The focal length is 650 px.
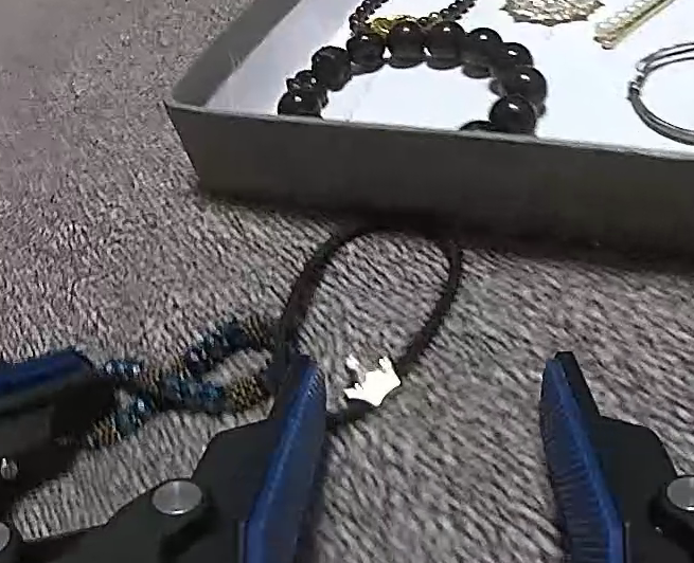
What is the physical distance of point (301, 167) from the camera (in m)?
0.17

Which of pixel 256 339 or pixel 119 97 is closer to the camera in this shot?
pixel 256 339

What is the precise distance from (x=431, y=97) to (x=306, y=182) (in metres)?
0.06

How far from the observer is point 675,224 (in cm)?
13.0

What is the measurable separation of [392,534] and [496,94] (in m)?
0.14

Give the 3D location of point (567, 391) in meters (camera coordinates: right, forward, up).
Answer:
(0.037, 0.105, -0.019)

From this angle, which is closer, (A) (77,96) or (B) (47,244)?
(B) (47,244)

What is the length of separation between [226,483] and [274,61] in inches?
7.01

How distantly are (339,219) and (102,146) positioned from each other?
119mm

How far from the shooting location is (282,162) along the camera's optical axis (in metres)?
0.17

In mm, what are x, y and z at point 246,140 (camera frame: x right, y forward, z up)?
(-28, 174, 38)

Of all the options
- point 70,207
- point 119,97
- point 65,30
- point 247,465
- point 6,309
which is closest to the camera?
point 247,465

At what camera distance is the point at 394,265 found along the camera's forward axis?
166 mm

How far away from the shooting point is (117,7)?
34.2 centimetres

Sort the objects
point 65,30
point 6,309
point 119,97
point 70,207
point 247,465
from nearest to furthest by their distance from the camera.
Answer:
point 247,465 < point 6,309 < point 70,207 < point 119,97 < point 65,30

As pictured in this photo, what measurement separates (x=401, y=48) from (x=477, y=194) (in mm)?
94

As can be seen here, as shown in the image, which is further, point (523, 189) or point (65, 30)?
point (65, 30)

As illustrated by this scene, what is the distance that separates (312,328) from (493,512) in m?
0.07

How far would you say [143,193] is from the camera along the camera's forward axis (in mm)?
215

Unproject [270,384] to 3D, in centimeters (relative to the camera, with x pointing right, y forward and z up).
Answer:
(-1.8, 15.1, -2.4)

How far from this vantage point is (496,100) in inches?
7.80

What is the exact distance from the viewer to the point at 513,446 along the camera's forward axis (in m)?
0.13

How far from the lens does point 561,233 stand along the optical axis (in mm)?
149
